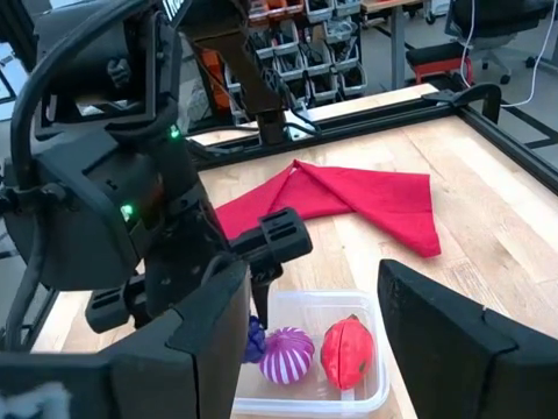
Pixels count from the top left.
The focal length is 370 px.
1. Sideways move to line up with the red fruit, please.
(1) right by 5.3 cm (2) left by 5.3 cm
(1) right by 5.3 cm
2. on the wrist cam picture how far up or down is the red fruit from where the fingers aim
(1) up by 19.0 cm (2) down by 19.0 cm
(2) down by 19.0 cm
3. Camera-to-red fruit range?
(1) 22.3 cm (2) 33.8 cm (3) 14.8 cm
(2) 33.8 cm
